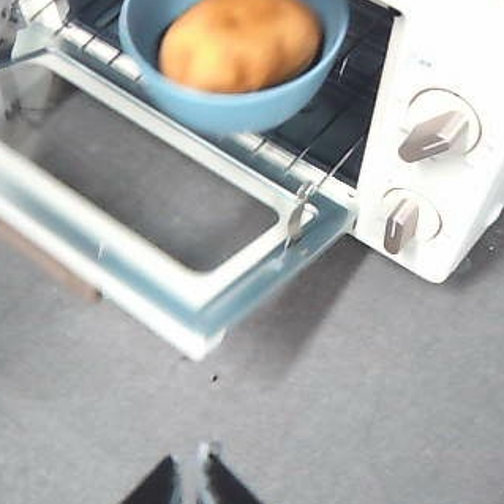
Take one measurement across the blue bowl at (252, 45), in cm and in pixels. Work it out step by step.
True size ≈ 11.6 cm
Edges: (124, 45), (340, 45)
Apparent size = 340 − 124 = 216 px
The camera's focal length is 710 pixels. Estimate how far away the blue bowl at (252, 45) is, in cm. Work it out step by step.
Depth = focal length × true size ÷ apparent size = 710 × 11.6 ÷ 216 = 38.1 cm
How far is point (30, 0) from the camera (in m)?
0.523
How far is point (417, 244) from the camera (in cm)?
42.1
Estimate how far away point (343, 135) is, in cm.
44.9
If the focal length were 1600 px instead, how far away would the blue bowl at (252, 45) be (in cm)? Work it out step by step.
Depth = focal length × true size ÷ apparent size = 1600 × 11.6 ÷ 216 = 85.9 cm
